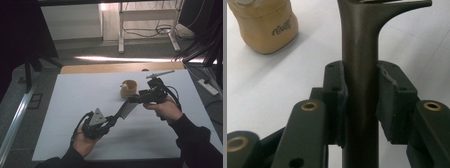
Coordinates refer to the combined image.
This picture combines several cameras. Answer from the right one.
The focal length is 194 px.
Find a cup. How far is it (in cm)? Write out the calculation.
Pixel: (264, 20)
Opposite edges: (239, 26), (290, 4)
Size in pixels = √((290 - 239)² + (26 - 4)²) = 56 px
Physical size ≈ 7.5 cm
Depth = focal length × physical size / size in pixels = 194 × 7.5 / 56 = 26.0 cm
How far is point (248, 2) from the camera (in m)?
0.221
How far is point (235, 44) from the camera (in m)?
0.304
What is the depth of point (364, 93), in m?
0.104
